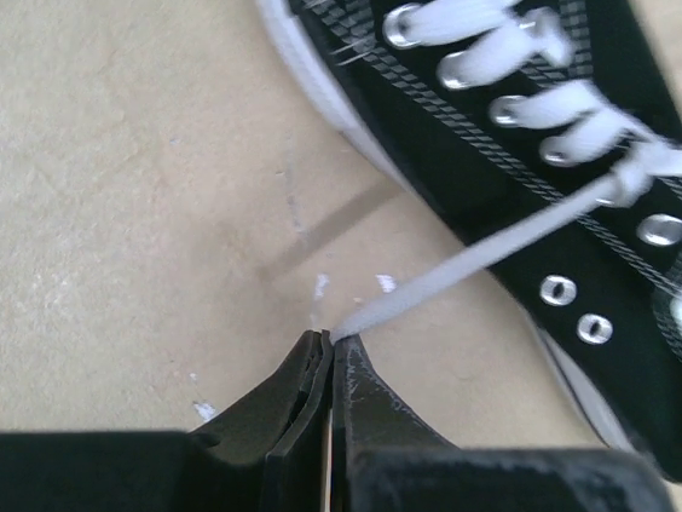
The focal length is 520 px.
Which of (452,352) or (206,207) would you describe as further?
(452,352)

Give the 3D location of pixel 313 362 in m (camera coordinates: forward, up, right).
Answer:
(0.112, -0.023, -0.006)

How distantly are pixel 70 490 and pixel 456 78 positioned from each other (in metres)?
0.116

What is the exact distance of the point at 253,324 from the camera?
0.164 meters

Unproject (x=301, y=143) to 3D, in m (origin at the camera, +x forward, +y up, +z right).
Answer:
(0.157, 0.034, -0.012)

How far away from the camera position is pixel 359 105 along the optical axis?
12.9 centimetres

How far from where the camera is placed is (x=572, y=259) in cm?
14.4

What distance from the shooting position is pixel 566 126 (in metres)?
0.126

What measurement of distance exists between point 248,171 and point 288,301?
0.138ft

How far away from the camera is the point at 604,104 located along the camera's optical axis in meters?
0.124

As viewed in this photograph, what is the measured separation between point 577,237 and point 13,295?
16.0cm

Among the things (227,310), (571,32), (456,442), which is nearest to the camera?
(571,32)

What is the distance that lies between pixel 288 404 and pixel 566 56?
107mm

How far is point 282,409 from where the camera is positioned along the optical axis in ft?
0.285

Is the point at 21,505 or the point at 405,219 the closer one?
the point at 21,505

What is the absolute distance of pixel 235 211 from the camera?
0.515ft

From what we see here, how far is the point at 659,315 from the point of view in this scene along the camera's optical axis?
149 mm

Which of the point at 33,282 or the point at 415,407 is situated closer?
the point at 33,282

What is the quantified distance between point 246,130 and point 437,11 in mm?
65

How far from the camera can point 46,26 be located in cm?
14.0

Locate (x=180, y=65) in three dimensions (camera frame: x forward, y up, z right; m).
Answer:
(0.147, 0.053, -0.045)

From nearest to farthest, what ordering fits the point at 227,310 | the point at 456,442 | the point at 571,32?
the point at 571,32, the point at 227,310, the point at 456,442

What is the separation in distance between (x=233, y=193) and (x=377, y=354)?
7.0 centimetres
